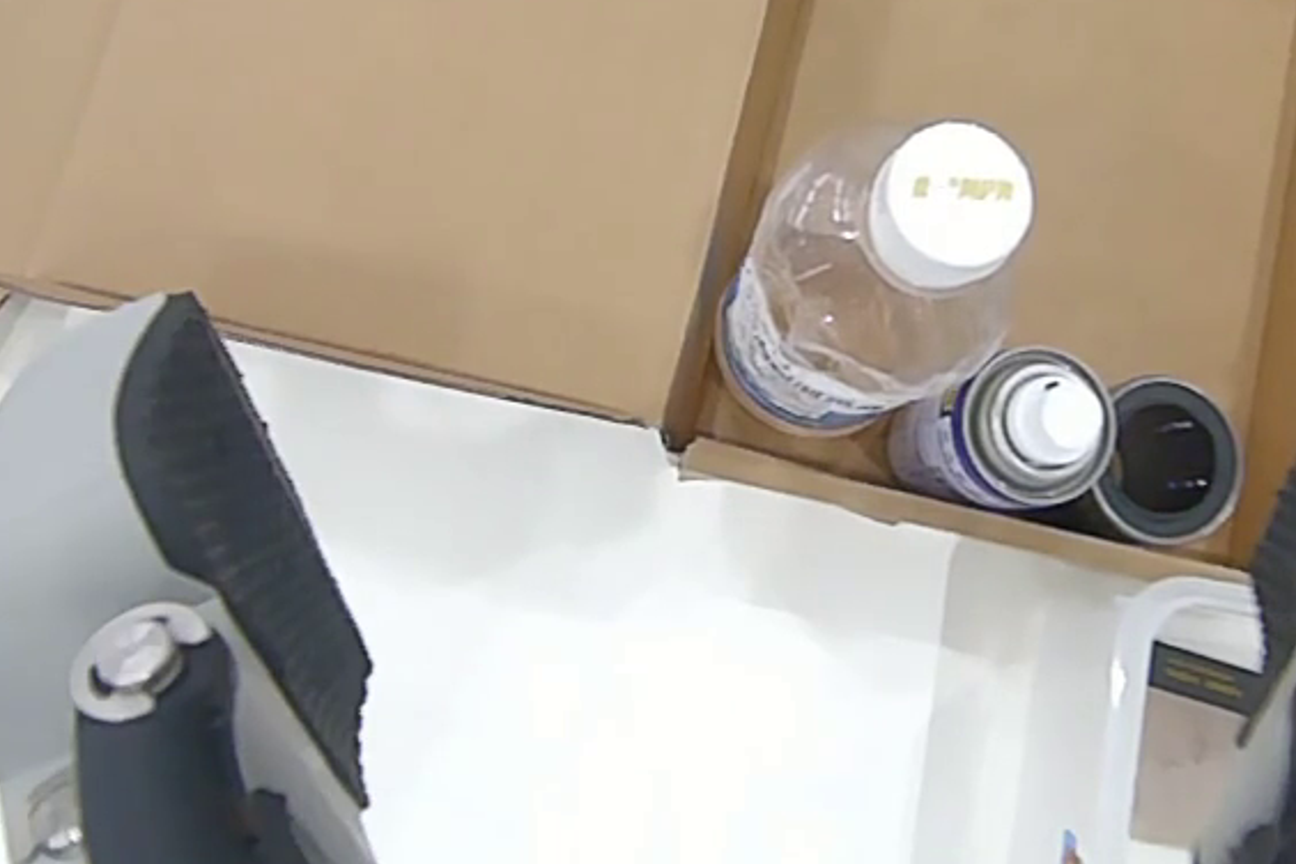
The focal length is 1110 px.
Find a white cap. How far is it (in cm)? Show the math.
Pixel: (947, 194)
Endpoints: (950, 122), (950, 288)
Size in the image = 288 - 122 = 166 px
Physical size ~ 3.2 cm
Depth = focal length * physical size / size in the image = 1110 * 3.2 / 166 = 21.4 cm
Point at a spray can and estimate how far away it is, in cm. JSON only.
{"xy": [1019, 437], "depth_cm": 29.8}
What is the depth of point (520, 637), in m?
0.36
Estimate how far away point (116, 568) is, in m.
0.09
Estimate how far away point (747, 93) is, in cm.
33.5
